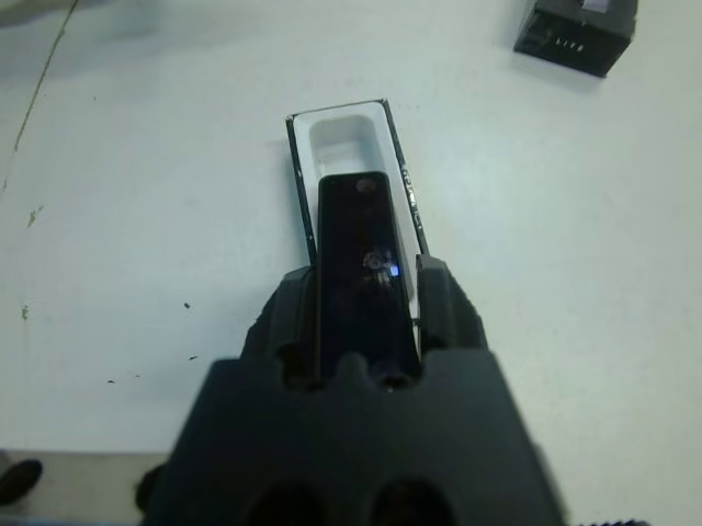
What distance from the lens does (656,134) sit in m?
0.181

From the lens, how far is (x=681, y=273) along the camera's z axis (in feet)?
0.523

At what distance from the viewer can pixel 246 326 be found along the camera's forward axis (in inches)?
5.89

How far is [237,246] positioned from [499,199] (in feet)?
0.441

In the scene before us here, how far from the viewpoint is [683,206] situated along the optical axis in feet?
0.555

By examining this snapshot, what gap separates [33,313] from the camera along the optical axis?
0.149 m

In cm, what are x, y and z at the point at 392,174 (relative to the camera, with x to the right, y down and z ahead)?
(1.3, -4.7, 14.5)

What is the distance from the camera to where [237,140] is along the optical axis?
17.4 cm

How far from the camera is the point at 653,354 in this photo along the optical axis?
14.9cm

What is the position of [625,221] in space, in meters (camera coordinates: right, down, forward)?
(0.135, -0.030, 0.166)

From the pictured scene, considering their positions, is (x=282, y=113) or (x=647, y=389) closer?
(x=647, y=389)

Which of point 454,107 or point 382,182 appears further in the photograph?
point 454,107

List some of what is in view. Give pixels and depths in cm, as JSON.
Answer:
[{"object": "lid", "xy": [576, 33], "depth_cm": 17.2}, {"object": "box", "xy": [341, 136], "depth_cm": 15.9}]

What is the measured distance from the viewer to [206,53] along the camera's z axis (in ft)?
0.617

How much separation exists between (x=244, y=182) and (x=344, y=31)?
4.51 inches

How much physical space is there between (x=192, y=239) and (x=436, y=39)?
0.181 meters

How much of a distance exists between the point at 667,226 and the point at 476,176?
0.102 m
